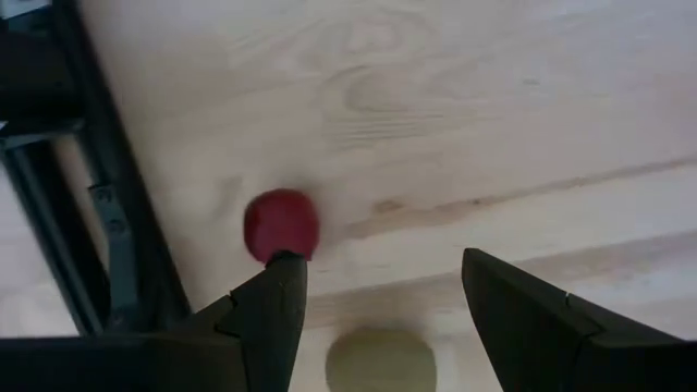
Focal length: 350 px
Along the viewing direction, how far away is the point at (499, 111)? 210 millimeters
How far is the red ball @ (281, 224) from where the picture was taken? 204 millimeters
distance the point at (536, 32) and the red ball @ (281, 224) 181 millimeters
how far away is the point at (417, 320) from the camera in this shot 254 millimeters
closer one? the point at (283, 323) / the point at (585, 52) The point at (283, 323)
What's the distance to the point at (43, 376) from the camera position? 37 millimeters
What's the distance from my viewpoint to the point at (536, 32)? 197 millimeters
